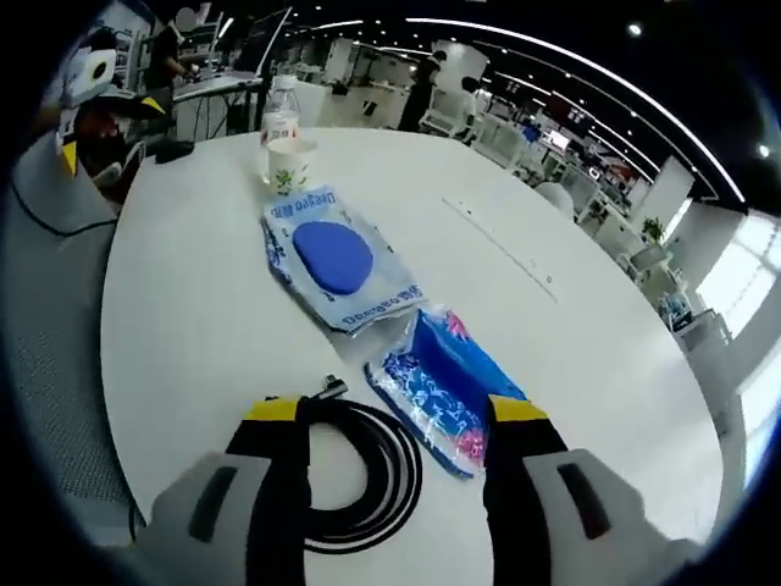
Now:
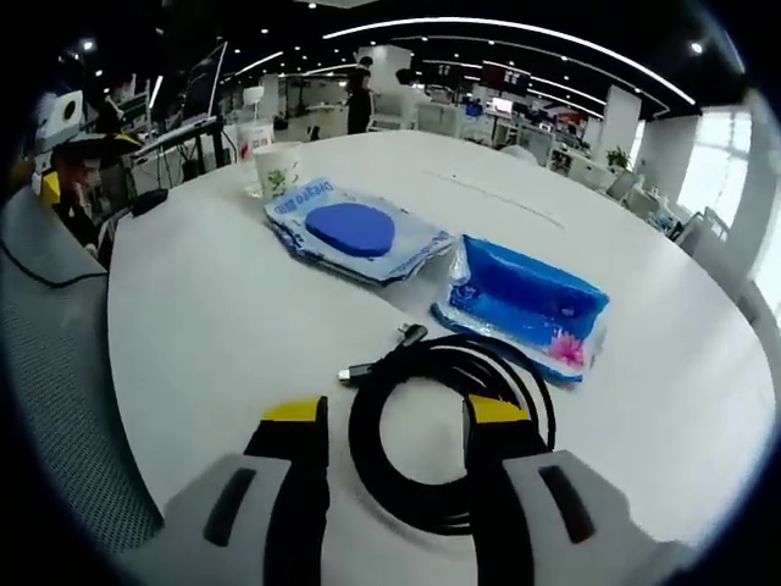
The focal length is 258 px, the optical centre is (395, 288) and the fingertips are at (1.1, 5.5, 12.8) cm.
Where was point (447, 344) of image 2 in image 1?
[356, 409]
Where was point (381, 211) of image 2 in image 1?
[366, 244]
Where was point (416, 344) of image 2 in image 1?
[330, 400]
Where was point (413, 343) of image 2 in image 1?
[328, 397]
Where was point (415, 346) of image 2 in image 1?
[329, 400]
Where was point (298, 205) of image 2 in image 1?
[295, 212]
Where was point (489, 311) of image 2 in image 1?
[416, 387]
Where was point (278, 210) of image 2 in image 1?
[274, 213]
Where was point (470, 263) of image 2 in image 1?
[416, 336]
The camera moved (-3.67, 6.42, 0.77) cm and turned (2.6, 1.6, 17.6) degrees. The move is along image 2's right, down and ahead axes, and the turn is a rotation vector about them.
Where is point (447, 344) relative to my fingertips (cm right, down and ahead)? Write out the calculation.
In image 1: (356, 409)
Lens distortion: too large to triangulate
Estimated depth ≈ 15.7 cm
Right of the camera = (x - centre x) * depth / focal length = (447 - 395) * 15.7 / 258 = 3.2 cm
Down from the camera = (y - centre y) * depth / focal length = (344 - 288) * 15.7 / 258 = 3.4 cm
From the fingertips = (right, down, depth) - fingertips = (3.2, 3.4, 15.7) - (1.1, 5.5, 12.8) = (2.1, -2.1, 2.9) cm
Between the fingers? no
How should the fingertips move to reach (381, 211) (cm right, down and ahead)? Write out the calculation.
In image 1: (366, 244)
Lens distortion: small
Without the rotation = (366, 244) rotated by (-2.6, -1.6, -17.6) degrees = (349, 268)
Parallax in y = 268 - 211 = 57 px
Pixels from centre = 268 - 288 = -20 px
Depth = (focal length * move down - pixels from centre * move ahead) / parallax = (258 * 6.42 - (-20) * 0.77) / 57 = (1656.36 - (-15.4)) / 57 = 1671.76 / 57 = 29.3 cm
Right of the camera ≈ -1.7 cm
Down from the camera ≈ -8.9 cm
From the fingertips = (right, down, depth) - fingertips = (-1.7, -8.9, 29.3) - (1.1, 5.5, 12.8) = (-2.8, -14.4, 16.5) cm
Between the fingers? no
